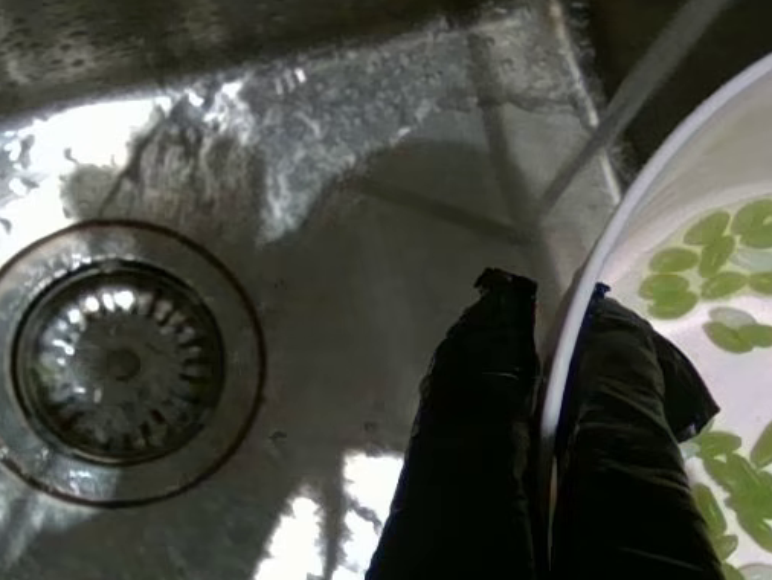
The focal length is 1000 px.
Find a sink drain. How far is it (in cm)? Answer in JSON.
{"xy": [110, 339], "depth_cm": 40.7}
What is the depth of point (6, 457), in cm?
39.5
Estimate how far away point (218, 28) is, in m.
0.38
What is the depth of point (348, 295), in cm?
42.2
